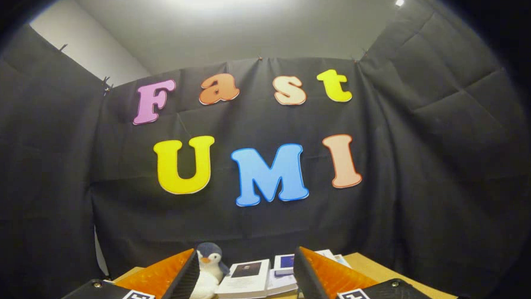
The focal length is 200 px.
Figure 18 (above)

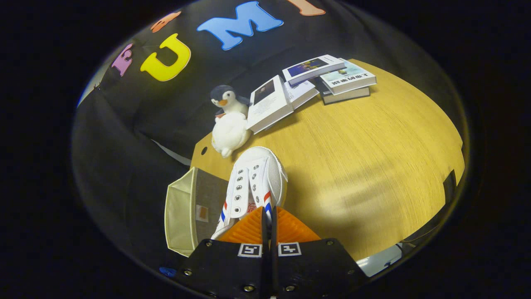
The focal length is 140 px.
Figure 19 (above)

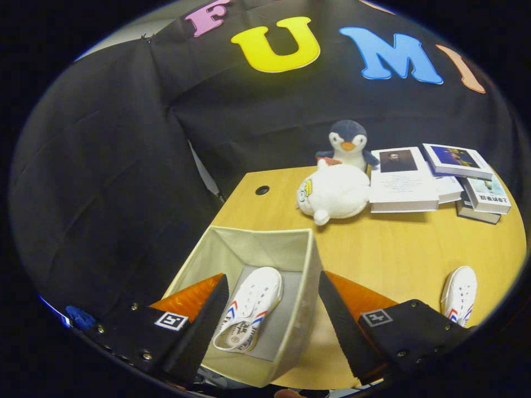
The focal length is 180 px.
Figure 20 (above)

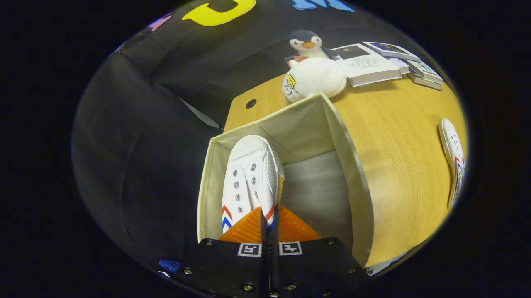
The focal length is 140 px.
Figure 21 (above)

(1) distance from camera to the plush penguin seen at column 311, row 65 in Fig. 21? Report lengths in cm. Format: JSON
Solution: {"answer_cm": 26.2}
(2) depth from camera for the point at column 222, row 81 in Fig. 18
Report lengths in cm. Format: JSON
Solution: {"answer_cm": 110.1}
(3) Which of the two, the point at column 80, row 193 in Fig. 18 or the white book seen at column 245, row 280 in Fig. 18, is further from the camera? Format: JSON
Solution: {"answer": "point at column 80, row 193 in Fig. 18"}
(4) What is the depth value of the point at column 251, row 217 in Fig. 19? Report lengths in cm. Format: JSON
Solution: {"answer_cm": 11.4}
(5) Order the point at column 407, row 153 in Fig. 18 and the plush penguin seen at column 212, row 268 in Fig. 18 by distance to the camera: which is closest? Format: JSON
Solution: {"answer": "plush penguin seen at column 212, row 268 in Fig. 18"}
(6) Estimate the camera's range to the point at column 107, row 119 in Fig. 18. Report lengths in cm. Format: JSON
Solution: {"answer_cm": 94.9}
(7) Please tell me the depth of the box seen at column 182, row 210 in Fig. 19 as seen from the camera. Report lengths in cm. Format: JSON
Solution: {"answer_cm": 34.6}
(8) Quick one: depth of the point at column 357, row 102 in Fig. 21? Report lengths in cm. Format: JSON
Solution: {"answer_cm": 27.3}
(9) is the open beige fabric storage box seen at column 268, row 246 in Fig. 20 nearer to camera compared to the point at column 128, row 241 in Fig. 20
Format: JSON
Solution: {"answer": true}
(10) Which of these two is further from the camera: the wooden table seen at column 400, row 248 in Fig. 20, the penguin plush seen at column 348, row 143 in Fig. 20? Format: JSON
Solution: {"answer": "penguin plush"}
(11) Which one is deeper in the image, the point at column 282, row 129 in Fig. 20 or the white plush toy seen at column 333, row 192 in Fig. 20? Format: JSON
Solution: {"answer": "point at column 282, row 129 in Fig. 20"}
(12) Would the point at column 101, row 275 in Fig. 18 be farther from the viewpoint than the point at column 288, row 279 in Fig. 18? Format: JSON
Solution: {"answer": true}
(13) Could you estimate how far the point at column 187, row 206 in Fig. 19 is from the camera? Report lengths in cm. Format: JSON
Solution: {"answer_cm": 36.6}
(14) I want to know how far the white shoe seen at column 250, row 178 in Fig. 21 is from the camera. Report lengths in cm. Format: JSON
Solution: {"answer_cm": 14.6}
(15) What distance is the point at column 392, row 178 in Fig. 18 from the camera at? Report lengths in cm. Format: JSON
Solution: {"answer_cm": 82.9}
